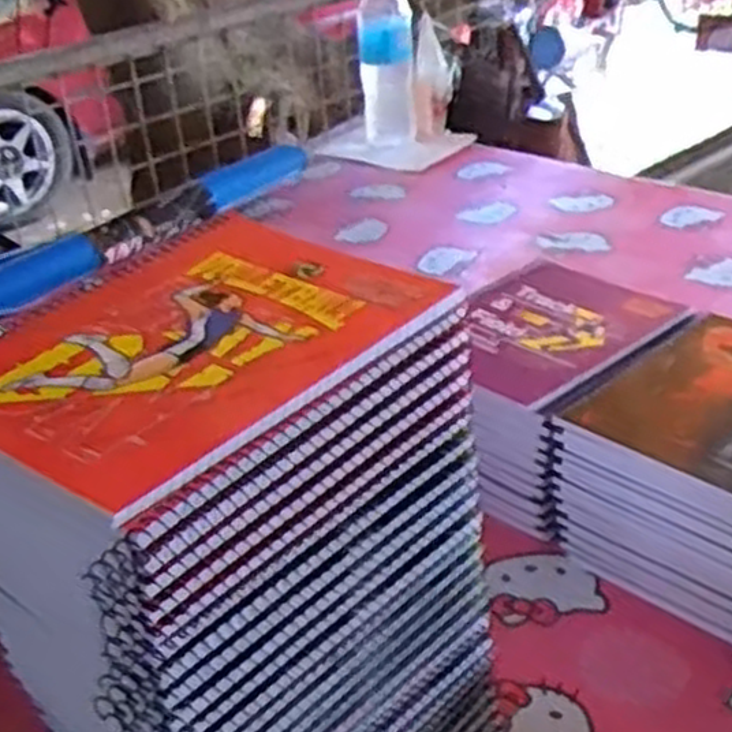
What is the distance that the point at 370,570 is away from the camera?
0.450 meters

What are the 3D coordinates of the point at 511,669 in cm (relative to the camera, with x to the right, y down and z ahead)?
(9.3, 19.5, 64.9)

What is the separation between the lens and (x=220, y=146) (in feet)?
4.831

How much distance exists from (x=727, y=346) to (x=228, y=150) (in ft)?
3.034

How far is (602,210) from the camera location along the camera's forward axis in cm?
132.9

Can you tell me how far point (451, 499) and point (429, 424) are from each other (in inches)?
1.93

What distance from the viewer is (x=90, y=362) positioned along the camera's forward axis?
416mm

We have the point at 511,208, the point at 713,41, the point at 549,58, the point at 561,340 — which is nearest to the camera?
the point at 561,340

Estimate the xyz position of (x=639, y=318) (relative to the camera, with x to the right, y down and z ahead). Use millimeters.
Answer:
(215, -37, 810)

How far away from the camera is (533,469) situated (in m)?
0.738

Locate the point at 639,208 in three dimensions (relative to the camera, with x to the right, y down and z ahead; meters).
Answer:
(0.349, -0.201, 1.319)

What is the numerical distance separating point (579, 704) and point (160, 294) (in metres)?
0.369

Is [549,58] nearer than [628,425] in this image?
No

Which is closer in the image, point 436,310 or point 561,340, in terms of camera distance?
point 436,310

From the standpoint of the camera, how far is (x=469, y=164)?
1517 millimetres

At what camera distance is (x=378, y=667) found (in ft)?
1.579

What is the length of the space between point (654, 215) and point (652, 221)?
0.023 meters

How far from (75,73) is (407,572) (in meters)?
0.992

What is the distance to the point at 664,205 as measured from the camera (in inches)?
51.93

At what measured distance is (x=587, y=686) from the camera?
0.637 metres

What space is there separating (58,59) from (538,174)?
26.55 inches

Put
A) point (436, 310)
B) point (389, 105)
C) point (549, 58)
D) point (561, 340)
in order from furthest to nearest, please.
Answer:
point (549, 58) → point (389, 105) → point (561, 340) → point (436, 310)
